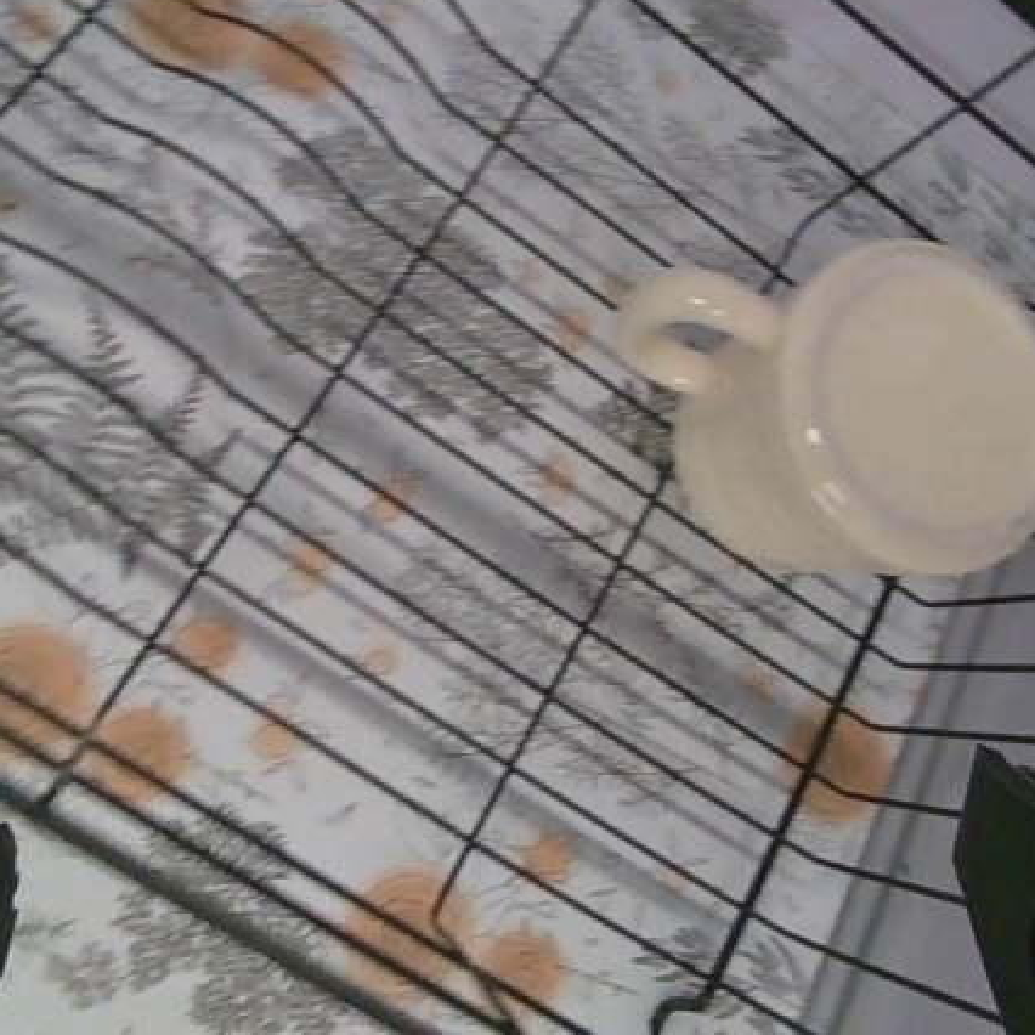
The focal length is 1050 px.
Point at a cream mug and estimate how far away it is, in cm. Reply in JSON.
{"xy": [871, 421], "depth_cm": 29.9}
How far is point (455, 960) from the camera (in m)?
0.344
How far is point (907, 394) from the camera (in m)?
0.303
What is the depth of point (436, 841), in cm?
34.9
